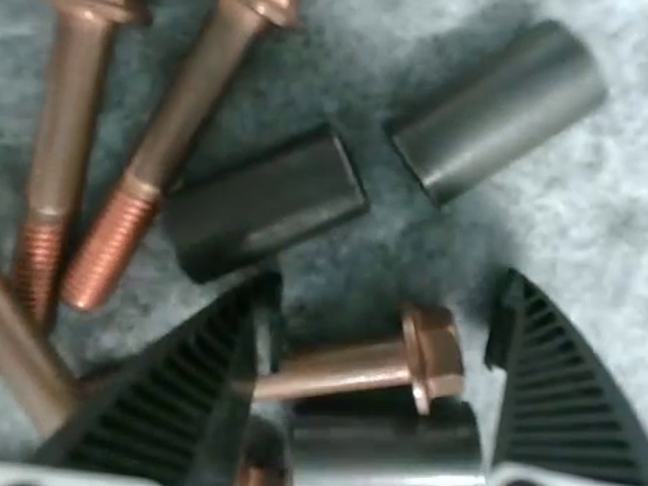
Q1. Please work out how wide the slanted sleeve is.
A1. approx. 1.5 cm

Q2. What's your best estimate of how long the slanted sleeve is?
A2. approx. 3.2 cm

